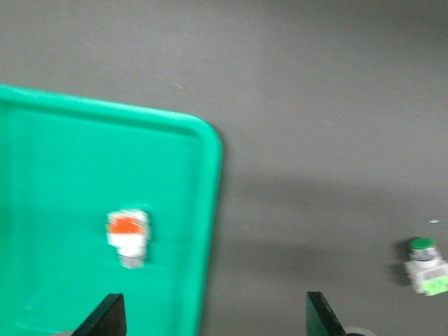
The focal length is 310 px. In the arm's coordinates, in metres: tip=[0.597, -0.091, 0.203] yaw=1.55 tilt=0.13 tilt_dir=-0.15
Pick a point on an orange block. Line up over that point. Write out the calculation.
Orange block: pixel (128, 234)
Spot straight below the gripper: (230, 210)
Gap right in the image ≈ -0.113 m
Gap up in the image ≈ -0.018 m
Image right, in the arm's axes = (cos(yaw), sin(yaw)) = (cos(1.55), sin(1.55)) = (0.021, 1.000)
Image up, in the arm's axes = (-sin(yaw), cos(yaw)) = (-1.000, 0.021)
Move = gap right × image right + gap up × image up = -0.113 × (0.021, 1.000) + (-0.018) × (-1.000, 0.021) = (0.016, -0.113) m
Goal = tip + move = (0.597, -0.091) + (0.016, -0.113) = (0.613, -0.204) m
Distance to move = √(0.016² + (-0.113)²) = 0.114 m
Lined up before moving (within 0.02 m)? 0.114 ≥ 0.02, so no
